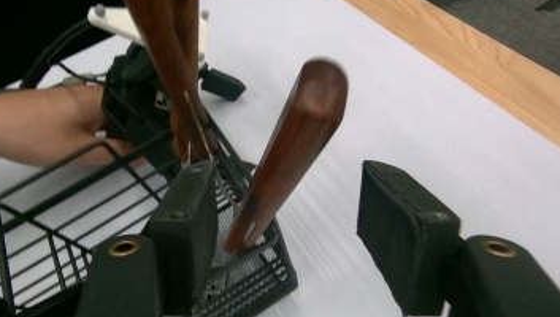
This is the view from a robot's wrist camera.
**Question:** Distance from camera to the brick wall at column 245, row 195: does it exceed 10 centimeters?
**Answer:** I can't see the brick wall here.

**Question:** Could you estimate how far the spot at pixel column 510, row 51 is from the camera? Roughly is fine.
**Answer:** 38 centimeters from the camera.

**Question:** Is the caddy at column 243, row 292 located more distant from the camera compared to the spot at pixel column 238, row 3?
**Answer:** nope

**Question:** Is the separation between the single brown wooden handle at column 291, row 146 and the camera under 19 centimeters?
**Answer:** yep

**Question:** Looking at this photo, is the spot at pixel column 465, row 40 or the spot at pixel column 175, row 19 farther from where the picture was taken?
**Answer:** The spot at pixel column 465, row 40, I'd say.

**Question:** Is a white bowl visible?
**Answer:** nope

